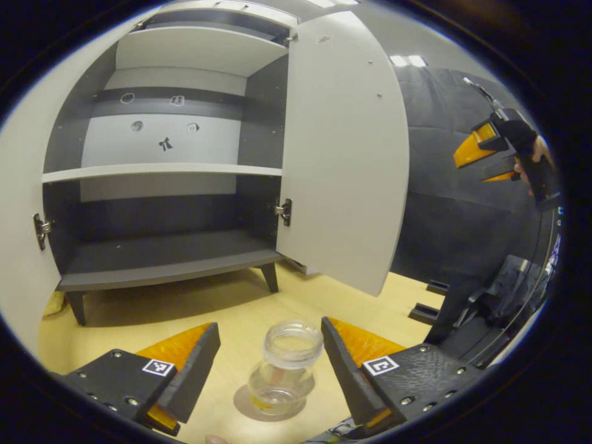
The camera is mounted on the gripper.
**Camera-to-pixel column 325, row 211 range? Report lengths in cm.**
34.6

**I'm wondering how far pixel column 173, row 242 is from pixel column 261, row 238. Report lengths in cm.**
22.9

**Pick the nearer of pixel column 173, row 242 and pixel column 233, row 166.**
pixel column 233, row 166

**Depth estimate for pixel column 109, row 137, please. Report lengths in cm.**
31.1

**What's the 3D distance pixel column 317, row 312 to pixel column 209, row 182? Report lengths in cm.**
51.1

